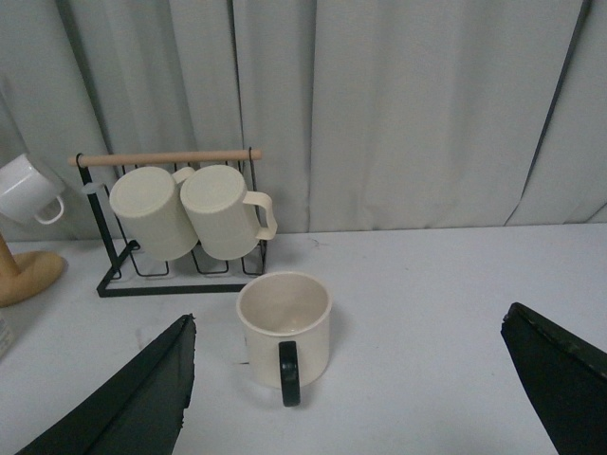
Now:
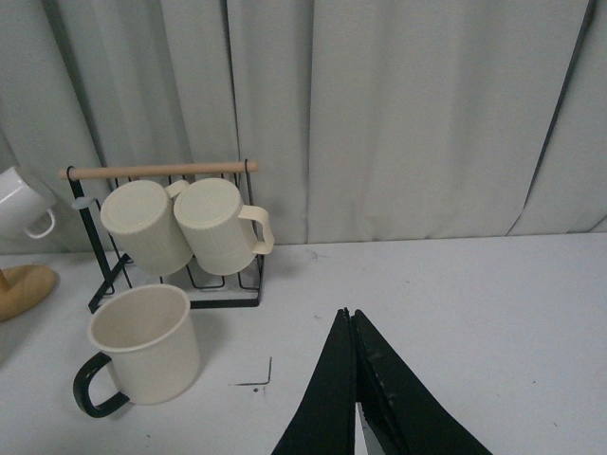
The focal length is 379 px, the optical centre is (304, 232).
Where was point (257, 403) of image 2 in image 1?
[259, 380]
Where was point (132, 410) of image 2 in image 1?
hidden
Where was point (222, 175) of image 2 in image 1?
[226, 163]
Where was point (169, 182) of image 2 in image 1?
[175, 169]
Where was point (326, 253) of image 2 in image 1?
[327, 242]
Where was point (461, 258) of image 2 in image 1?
[459, 247]
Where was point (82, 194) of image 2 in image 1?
[90, 181]
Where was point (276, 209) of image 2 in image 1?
[279, 198]
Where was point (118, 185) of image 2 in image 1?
[125, 172]
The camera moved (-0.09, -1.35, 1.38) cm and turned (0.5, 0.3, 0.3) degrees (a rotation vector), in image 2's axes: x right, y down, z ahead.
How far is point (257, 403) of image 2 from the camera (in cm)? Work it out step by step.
Match in image 1: (259, 380)
Lens distortion: small
With the camera's turn undone = (259, 380) rotated by (-0.5, -0.3, -0.3) degrees = (258, 384)
Shift in y = 384 − 403 = -19 px
Pixels from centre = 384 − 232 = 152 px
Depth = (focal length × move down − pixels from centre × move ahead) / shift = (379 × (-1.35) − 152 × 1.38) / (-19) = (-511.65 − 209.76) / (-19) = -721.41 / (-19) = 38.0 cm
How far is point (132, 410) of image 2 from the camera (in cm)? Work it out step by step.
Match in image 1: hidden, so can't triangulate
Depth by eye ≈ 37.4 cm
